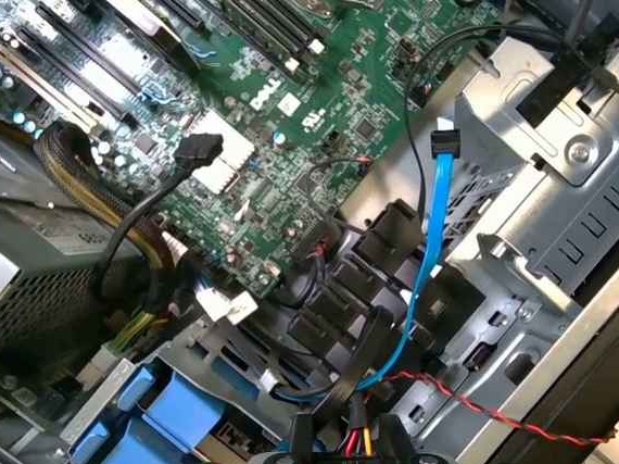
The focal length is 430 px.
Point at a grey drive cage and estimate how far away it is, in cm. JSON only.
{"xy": [576, 186], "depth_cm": 23.7}
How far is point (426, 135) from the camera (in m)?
0.326
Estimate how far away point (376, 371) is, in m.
0.228
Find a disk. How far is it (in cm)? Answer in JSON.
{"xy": [168, 418], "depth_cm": 18.1}
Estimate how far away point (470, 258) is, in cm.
24.0
